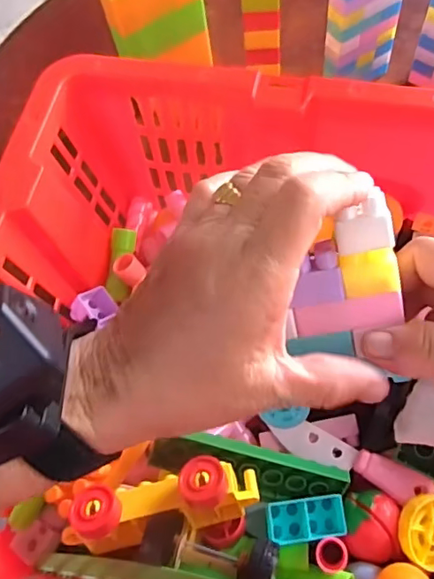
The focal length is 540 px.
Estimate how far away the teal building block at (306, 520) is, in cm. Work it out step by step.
Edges: (266, 525), (345, 514)
True size ≈ 5.0 cm
Size in the image = √((345 − 266)² + (525 − 514)²) = 80 px
Depth = focal length × true size ÷ size in the image = 540 × 5.0 ÷ 80 = 33.8 cm
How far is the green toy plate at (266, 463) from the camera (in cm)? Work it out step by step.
Edges: (155, 441), (344, 494)
True size ≈ 12.6 cm
Size in the image = √((344 − 155)² + (494 − 441)²) = 196 px
Depth = focal length × true size ÷ size in the image = 540 × 12.6 ÷ 196 = 34.7 cm
